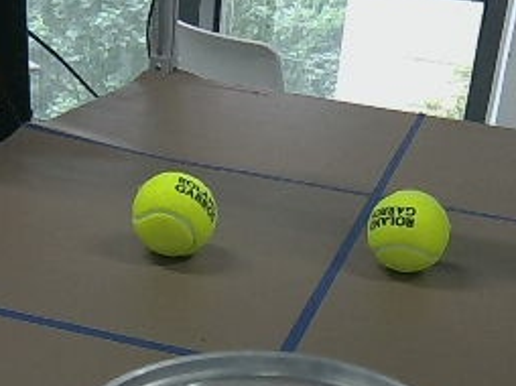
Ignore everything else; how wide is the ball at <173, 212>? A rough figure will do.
3 in
